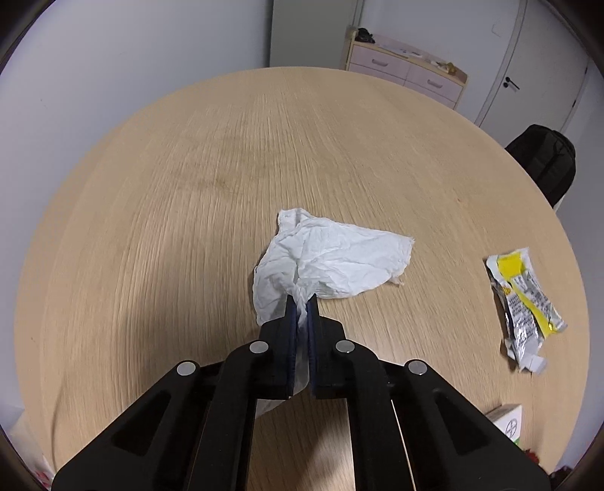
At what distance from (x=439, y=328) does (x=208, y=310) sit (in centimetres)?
14.2

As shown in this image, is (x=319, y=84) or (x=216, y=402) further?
(x=319, y=84)

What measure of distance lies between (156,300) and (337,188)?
0.152 meters

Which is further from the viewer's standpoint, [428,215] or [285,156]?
[285,156]

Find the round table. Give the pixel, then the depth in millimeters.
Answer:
[189, 170], 178 millimeters

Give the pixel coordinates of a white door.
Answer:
[547, 68]

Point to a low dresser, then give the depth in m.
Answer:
(408, 72), 1.029 m

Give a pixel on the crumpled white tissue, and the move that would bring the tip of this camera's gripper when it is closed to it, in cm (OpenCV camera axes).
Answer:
(332, 261), offset (1.8, -2.8, -0.8)

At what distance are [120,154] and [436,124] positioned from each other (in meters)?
0.451

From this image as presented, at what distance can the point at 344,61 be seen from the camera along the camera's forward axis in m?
1.064

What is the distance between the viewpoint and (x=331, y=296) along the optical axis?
0.398 feet

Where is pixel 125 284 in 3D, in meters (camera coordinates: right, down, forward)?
(-0.115, 0.024, 0.120)

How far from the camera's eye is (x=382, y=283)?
13.5 cm

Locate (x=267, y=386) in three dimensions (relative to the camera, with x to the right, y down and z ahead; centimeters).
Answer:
(-1.0, 4.3, 6.2)

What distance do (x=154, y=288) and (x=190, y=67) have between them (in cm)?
84.6

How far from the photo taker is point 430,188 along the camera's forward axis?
0.632 ft

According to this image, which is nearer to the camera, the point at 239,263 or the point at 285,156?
the point at 239,263

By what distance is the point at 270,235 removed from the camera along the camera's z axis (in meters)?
0.149

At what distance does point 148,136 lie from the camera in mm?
209

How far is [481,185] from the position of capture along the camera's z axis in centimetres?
21.5

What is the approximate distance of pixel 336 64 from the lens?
877 mm
